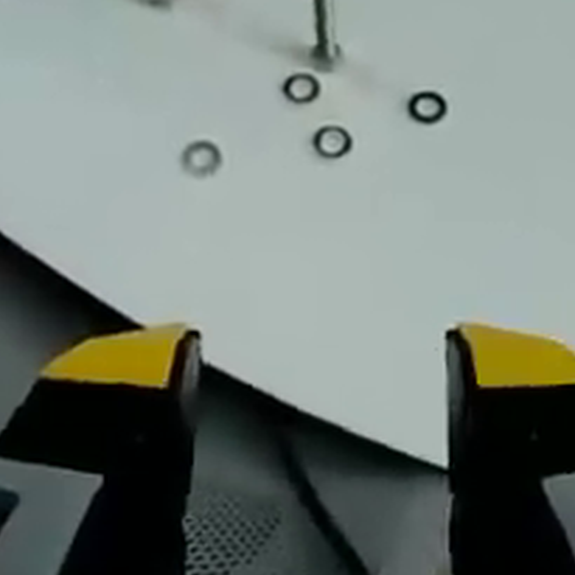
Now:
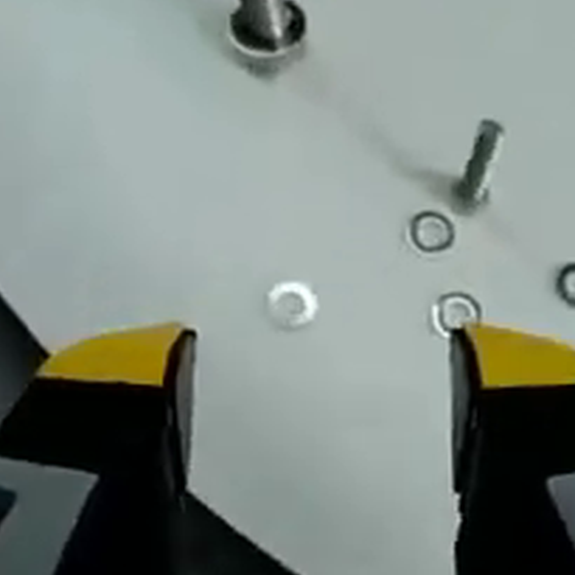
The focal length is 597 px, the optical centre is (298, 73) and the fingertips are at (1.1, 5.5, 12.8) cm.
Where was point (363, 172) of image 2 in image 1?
[243, 57]
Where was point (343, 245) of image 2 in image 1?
[233, 110]
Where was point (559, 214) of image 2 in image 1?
[408, 57]
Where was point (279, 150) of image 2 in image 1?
[176, 52]
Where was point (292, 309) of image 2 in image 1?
[202, 163]
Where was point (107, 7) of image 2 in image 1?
out of view
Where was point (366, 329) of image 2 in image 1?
[262, 166]
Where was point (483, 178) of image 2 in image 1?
[330, 29]
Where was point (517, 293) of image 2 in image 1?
[378, 121]
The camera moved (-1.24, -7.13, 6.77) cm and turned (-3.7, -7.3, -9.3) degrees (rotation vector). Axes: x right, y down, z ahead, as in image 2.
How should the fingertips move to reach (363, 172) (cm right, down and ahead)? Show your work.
Same point in image 1: (243, 57)
Lens distortion: small
With the camera's turn undone = (243, 57) rotated by (3.7, 7.3, 9.3) degrees = (325, 16)
Parallax in y = 16 - 172 = -156 px
Pixels from centre = 16 - 73 = -57 px
Depth = (focal length * move down - pixels from centre * move ahead) / parallax = (597 * (-7.13) - (-57) * 6.77) / (-156) = (-4256.61 - (-385.89)) / (-156) = -3870.72 / (-156) = 24.8 cm
Right of the camera = (x - centre x) * depth / focal length = (363 - 298) * 24.8 / 597 = 2.7 cm
Down from the camera = (y - centre y) * depth / focal length = (172 - 73) * 24.8 / 597 = 4.1 cm
Offset = (right, down, depth) - fingertips = (2.7, 4.1, 24.8) - (1.1, 5.5, 12.8) = (1.6, -1.4, 12.0) cm
Between the fingers? no
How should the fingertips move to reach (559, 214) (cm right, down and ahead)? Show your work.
Same point in image 1: (408, 57)
Lens distortion: too large to triangulate
Depth by eye ~ 22.2 cm
Right of the camera ~ 10.6 cm
Down from the camera ~ 5.7 cm
Offset = (right, down, depth) - fingertips = (10.6, 5.7, 22.2) - (1.1, 5.5, 12.8) = (9.5, 0.2, 9.4) cm
Between the fingers? no
